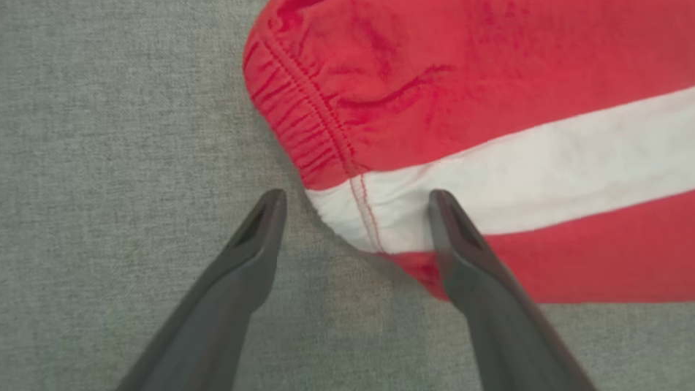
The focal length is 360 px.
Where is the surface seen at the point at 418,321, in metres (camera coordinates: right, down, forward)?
(0.026, 0.047, 0.134)

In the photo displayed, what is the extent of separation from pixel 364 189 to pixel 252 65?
0.050 metres

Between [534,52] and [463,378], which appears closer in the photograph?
[534,52]

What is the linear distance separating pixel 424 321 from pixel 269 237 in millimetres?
77

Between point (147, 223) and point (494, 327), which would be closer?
point (494, 327)

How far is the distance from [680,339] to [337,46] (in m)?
0.186

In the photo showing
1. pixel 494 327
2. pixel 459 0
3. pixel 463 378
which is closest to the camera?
pixel 494 327

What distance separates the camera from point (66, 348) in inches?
4.70

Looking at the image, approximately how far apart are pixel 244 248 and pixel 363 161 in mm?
46

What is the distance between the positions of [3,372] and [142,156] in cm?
8.7

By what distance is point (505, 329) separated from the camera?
0.225ft

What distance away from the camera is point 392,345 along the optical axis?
133 millimetres

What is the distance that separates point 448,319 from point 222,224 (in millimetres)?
90

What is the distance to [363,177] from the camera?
110 mm

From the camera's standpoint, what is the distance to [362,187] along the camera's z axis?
10.9cm

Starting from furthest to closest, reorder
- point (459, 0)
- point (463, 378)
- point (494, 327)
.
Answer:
point (463, 378) > point (459, 0) > point (494, 327)

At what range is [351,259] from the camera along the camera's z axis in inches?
5.16

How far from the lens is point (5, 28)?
123 mm

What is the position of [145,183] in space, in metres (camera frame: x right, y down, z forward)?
(-0.071, -0.004, 0.124)

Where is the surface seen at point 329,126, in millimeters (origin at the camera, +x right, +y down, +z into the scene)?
(-5, -21, 106)

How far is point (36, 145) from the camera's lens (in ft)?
0.397

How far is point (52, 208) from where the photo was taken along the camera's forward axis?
120 millimetres
